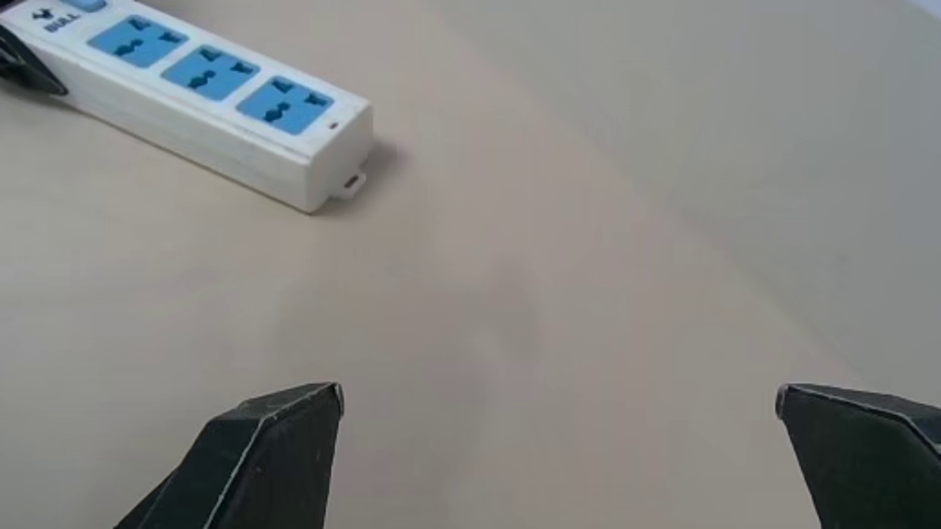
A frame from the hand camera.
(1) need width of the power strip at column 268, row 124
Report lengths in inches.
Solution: Probably around 2.4 in.
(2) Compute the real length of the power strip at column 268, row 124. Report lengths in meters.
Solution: That's around 0.179 m.
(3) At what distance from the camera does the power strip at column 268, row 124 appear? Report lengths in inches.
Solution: Looks like 12.8 in.
